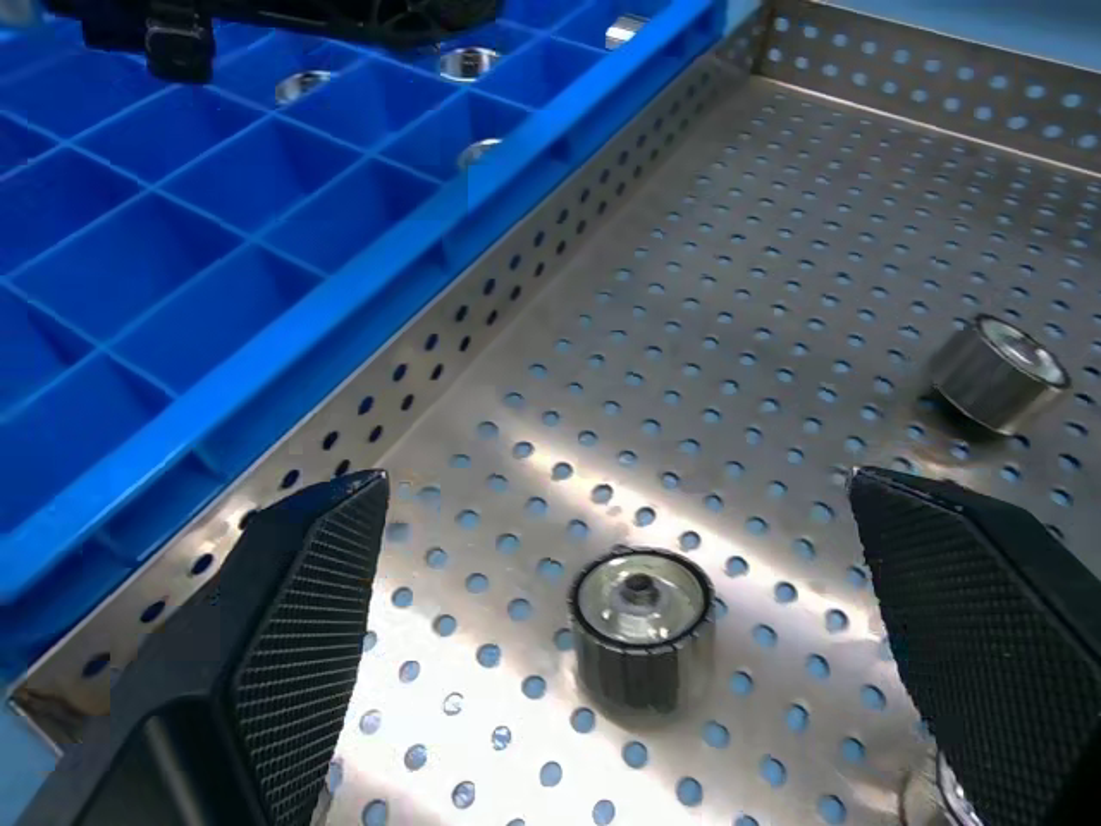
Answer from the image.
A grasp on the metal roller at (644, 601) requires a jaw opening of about 0.037m.
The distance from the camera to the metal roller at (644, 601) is 0.190m.
